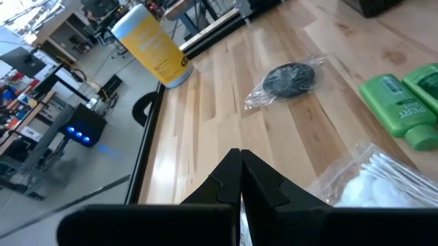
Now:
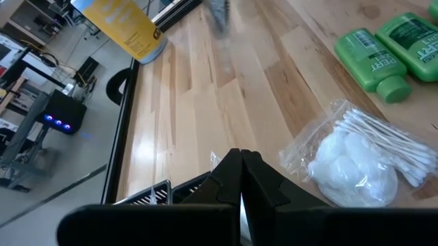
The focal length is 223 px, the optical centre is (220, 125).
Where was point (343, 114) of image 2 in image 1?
[369, 157]
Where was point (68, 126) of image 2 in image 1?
[87, 139]
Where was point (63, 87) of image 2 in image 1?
[88, 101]
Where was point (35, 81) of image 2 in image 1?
[63, 94]
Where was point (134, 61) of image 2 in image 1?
[160, 84]
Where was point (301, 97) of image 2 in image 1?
[326, 136]
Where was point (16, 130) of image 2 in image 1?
[39, 138]
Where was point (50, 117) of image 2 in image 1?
[72, 129]
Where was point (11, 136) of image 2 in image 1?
[34, 144]
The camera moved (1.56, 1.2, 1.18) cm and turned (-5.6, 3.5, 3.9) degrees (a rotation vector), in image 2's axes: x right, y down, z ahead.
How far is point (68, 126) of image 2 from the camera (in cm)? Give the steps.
Match in image 1: (87, 139)
Lens distortion: small
With the camera's turn undone = (87, 139) rotated by (5.6, -3.5, -3.9) degrees = (69, 127)
Shift in x = 69 − 68 = 1 px, too small to triangulate
Depth ≈ 314.2 cm
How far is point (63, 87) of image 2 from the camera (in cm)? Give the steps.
Match in image 1: (88, 101)
Lens distortion: small
With the camera's turn undone = (88, 101) rotated by (5.6, -3.5, -3.9) degrees = (65, 87)
Shift in x = 65 − 63 = 2 px, too small to triangulate
Depth ≈ 385.5 cm
